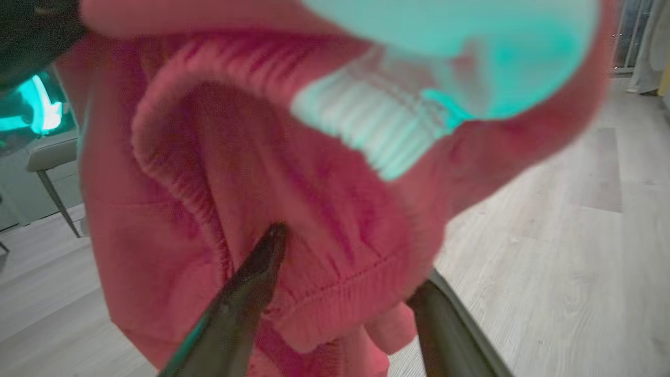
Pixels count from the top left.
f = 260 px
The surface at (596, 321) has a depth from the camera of 58 cm.
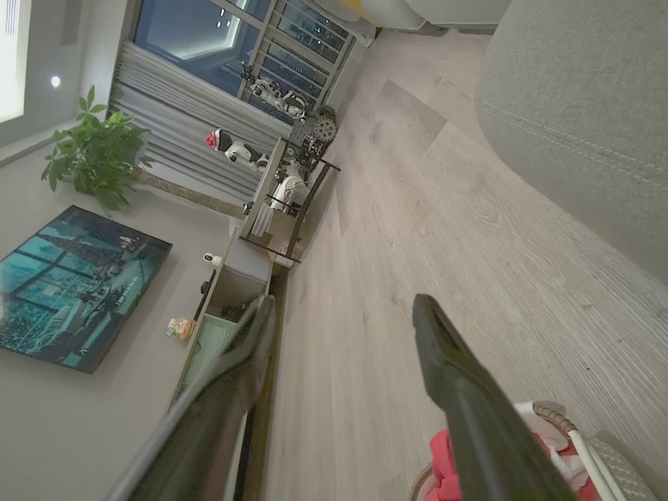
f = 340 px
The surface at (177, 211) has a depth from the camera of 297 cm.
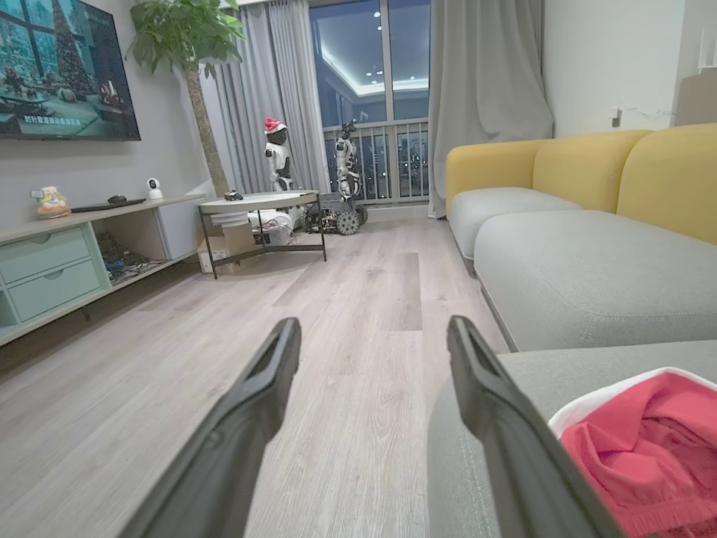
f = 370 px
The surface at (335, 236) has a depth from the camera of 312 cm.
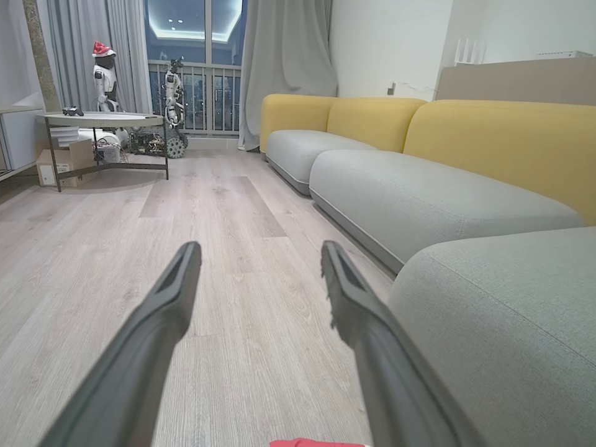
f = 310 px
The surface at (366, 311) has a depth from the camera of 8 cm.
